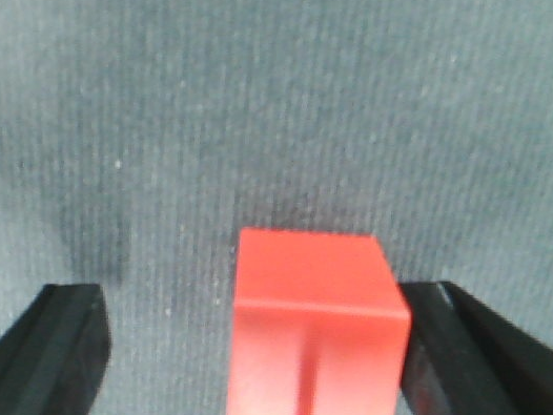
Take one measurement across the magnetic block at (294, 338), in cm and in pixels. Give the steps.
Physical size ≈ 3.2 cm
Edges: (233, 334), (406, 346)
Apparent size = √((406 - 233)² + (346 - 334)²) = 173 px
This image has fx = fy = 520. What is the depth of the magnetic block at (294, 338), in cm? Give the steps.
Distance from the camera = focal length · physical size / apparent size = 520 · 3.2 / 173 = 9.6 cm
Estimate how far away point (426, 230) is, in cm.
12.5
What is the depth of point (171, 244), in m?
0.13
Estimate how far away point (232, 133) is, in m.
0.12
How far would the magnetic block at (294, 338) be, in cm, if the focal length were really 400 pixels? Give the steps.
Distance from the camera = focal length · physical size / apparent size = 400 · 3.2 / 173 = 7.4 cm
